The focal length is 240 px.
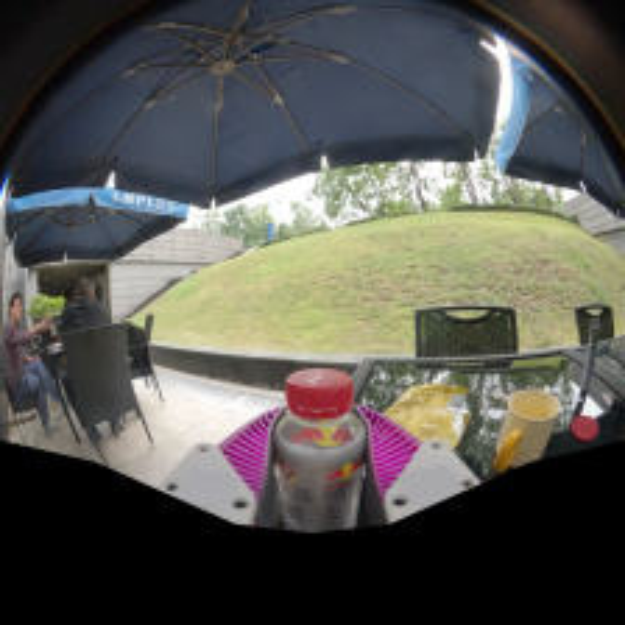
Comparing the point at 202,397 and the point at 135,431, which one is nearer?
the point at 135,431

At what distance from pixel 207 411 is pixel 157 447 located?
0.679 meters

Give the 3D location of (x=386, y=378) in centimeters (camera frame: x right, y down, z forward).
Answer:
(18.7, 16.7, 58.5)

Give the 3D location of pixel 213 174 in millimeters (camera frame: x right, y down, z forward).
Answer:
(-934, -1293, 1888)

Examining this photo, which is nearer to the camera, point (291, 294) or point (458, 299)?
point (458, 299)

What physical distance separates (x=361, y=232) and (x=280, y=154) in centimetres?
362.5

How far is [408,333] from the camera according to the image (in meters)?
2.753

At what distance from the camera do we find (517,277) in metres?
2.738

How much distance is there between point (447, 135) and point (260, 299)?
380.0 cm

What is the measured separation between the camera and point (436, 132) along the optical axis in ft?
4.031

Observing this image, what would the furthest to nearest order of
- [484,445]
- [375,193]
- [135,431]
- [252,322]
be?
[375,193], [252,322], [135,431], [484,445]

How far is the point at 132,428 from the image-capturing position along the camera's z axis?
52.51 inches

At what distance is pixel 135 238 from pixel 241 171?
2.133 meters

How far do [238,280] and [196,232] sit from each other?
286.8 centimetres

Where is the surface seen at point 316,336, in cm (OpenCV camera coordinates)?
(4.9, 31.2, 315.4)

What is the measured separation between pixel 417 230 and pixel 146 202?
4.730 meters

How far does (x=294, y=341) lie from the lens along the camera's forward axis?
3.184 m

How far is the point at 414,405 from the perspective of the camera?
0.404 metres

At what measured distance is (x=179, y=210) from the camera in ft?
6.855

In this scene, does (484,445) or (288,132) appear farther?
(288,132)

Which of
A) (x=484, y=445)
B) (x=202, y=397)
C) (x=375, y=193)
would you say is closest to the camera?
(x=484, y=445)

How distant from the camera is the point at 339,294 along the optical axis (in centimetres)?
373.8

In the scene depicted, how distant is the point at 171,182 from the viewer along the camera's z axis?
5.452 feet
